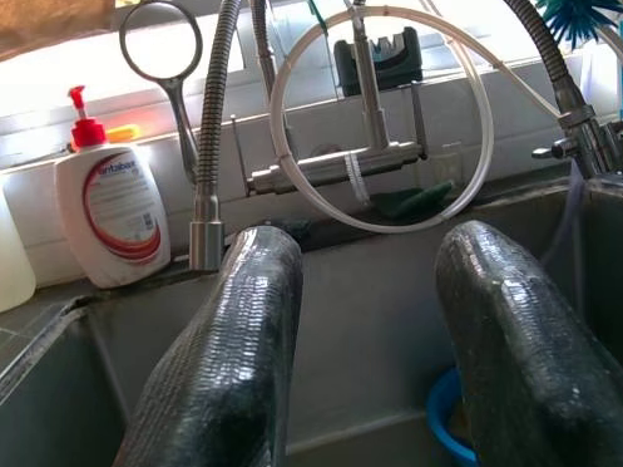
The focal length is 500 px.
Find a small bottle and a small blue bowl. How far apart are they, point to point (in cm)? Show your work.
Small bottle: at (109, 200), depth ≈ 46.9 cm
Small blue bowl: at (440, 401), depth ≈ 50.8 cm
Difference in the image plane ≈ 38.1 cm
Depth difference = 50.8 - 46.9 = 3.9 cm
Total distance = sqrt(difference in the image plane^2 + depth difference^2) = sqrt(38.1^2 + 3.9^2) = 38.3 cm
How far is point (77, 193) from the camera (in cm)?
45.9
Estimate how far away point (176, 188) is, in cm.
53.8
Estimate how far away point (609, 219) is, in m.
0.49
